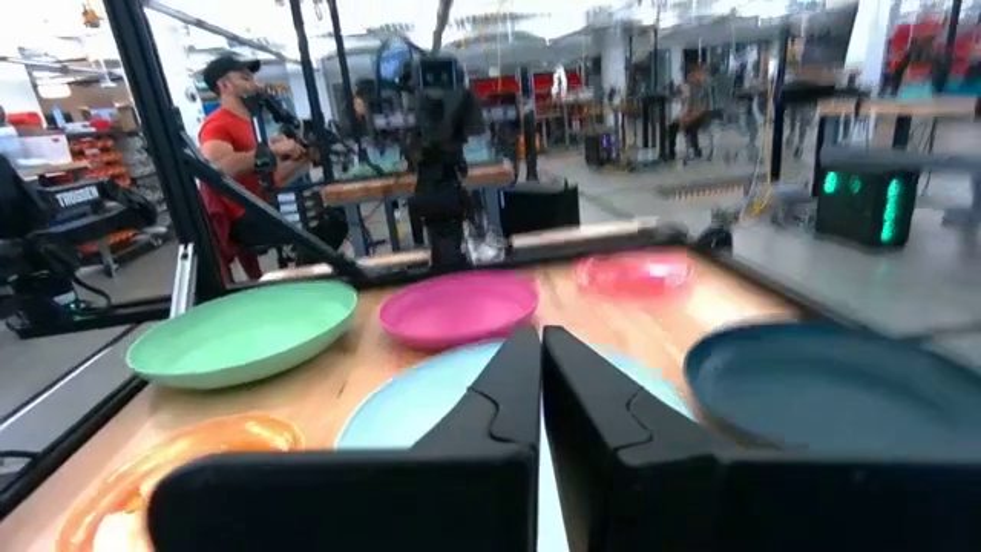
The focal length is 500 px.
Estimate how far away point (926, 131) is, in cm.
293.9
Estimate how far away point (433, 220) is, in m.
0.742
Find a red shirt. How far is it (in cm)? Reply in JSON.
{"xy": [226, 128], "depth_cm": 192.0}
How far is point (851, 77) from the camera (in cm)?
304.4
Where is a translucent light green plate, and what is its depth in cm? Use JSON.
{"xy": [264, 328], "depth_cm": 63.6}
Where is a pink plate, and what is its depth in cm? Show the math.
Location: (465, 307)
Edge pixels: (382, 323), (537, 294)
Size in pixels = √((537 - 382)² + (323 - 294)²) = 158 px
Real size ≈ 19.1 cm
Distance from the camera = focal length × real size / size in pixels = 500 × 19.1 / 158 = 60.4 cm
